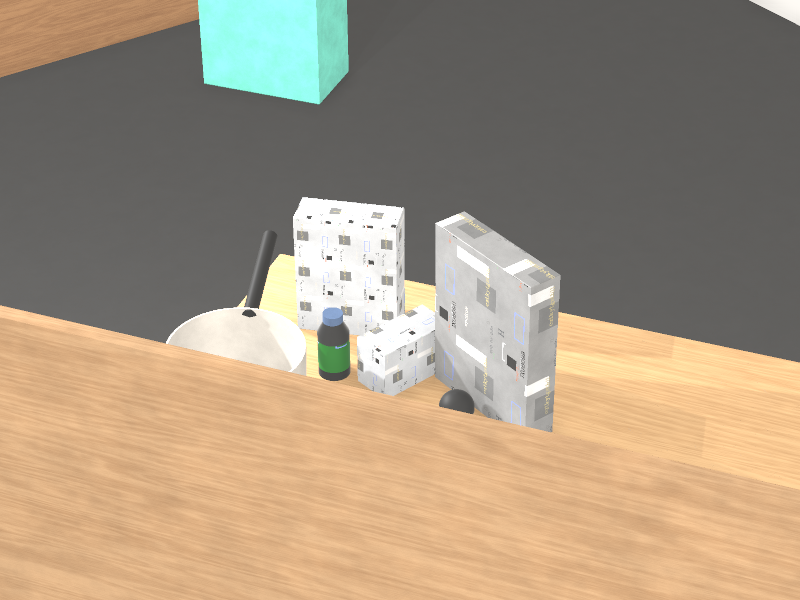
Q1. Given point (177, 465) and the box at (349, 263), return the one closer to the camera.
A1. Point (177, 465).

Q2. distance from camera to the bottle at (333, 346)?
A2. 2.66 meters.

Q3. depth from camera for point (363, 266)
A3. 2.72 meters.

Q4. What distance separates point (278, 239) from the camera?
A4. 4.71 meters.

Q5. Measure the box at (349, 263) to the bottle at (333, 346), straight line.
A5. 0.14 meters.

Q6. Does point (425, 350) sit beyond the 1.7 meters mark from the camera? Return a boolean.
A6. True

Q7. Please give distance of point (363, 382) from point (499, 418).
A7. 0.22 meters.

Q8. Checking: how far is point (477, 366) from my camera right now?
A8. 2.60 meters.

